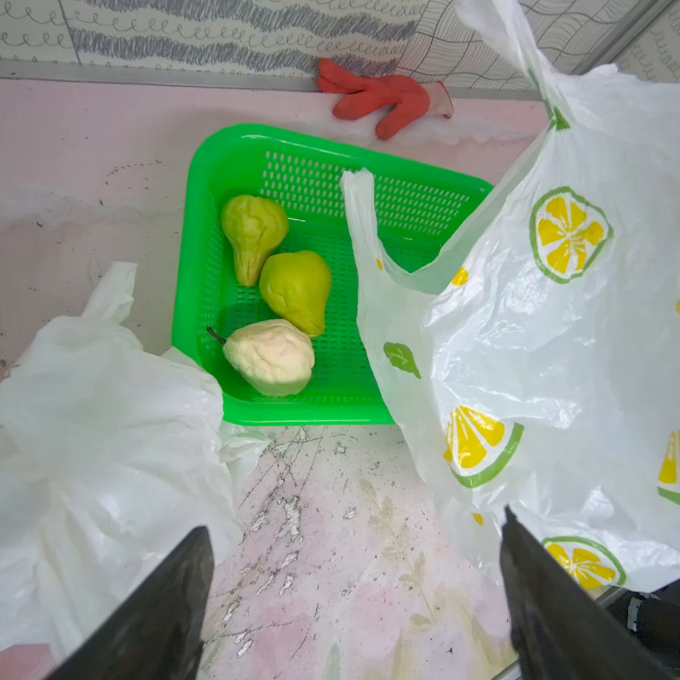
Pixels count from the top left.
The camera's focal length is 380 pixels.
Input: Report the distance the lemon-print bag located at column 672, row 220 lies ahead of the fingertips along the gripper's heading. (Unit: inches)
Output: 6.0 inches
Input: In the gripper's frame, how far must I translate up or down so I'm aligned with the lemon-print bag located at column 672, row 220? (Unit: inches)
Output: 1.7 inches up
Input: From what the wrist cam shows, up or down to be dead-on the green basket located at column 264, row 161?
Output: up
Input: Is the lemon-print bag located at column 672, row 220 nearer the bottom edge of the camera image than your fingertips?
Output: no
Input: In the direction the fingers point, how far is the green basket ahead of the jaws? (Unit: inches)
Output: 14.0 inches
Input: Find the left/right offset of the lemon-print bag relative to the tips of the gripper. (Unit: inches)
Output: 6.9 inches right
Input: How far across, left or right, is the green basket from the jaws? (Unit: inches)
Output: 3.7 inches left
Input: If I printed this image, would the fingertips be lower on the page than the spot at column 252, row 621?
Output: no
